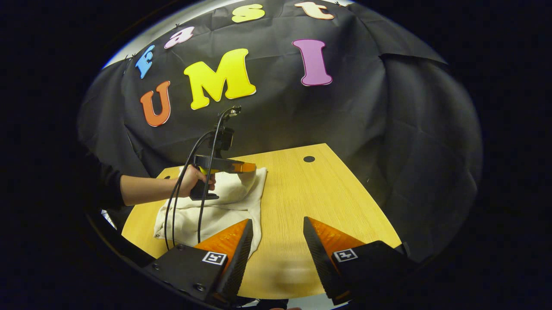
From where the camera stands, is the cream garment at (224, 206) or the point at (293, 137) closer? the cream garment at (224, 206)
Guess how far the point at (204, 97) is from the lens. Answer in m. ~0.563 metres
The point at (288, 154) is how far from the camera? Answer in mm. ~723 millimetres
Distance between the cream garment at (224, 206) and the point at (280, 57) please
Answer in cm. ~74.4 centimetres
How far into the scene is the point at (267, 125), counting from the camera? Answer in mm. ~680 millimetres
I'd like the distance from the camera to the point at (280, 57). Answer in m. ~0.478 metres
